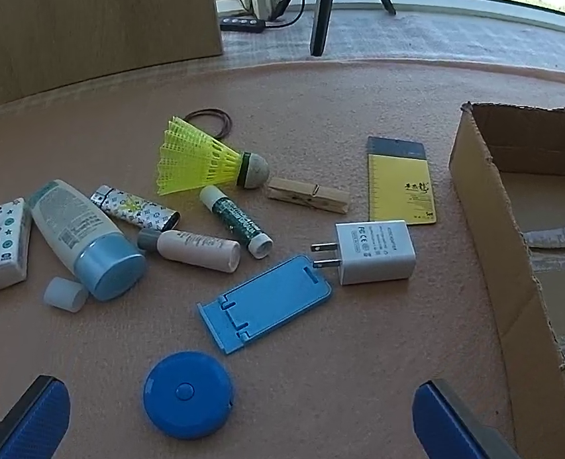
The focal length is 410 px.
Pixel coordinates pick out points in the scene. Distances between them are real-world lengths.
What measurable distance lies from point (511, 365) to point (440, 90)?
0.296m

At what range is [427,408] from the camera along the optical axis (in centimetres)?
9.6

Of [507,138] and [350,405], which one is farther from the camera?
[507,138]

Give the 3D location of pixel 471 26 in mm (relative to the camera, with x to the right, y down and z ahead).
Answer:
(293, -312, 523)

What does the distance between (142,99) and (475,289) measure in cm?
37.3

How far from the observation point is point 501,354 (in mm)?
218

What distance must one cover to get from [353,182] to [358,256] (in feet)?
0.292

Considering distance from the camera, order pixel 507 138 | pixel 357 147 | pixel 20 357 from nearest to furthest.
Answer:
pixel 20 357 < pixel 507 138 < pixel 357 147

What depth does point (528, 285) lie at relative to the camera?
0.603 ft

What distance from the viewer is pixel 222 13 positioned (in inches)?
21.33

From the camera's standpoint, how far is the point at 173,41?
1.483ft

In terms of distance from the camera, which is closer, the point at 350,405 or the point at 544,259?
the point at 350,405

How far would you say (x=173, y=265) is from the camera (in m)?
0.273

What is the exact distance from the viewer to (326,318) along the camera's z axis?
0.242 meters

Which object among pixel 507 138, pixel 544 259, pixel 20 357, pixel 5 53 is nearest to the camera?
pixel 20 357

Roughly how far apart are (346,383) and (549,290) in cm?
15.8

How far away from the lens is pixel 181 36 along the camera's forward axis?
0.450 m

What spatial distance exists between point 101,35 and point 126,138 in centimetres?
18.2

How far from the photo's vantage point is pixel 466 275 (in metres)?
0.254

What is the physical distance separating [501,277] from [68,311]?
28.4 centimetres

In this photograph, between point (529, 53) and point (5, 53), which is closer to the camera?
point (5, 53)

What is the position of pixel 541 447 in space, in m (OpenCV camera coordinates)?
(0.133, 0.103, 0.152)

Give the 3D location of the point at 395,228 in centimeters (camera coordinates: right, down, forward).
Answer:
(7.2, -0.1, 25.4)
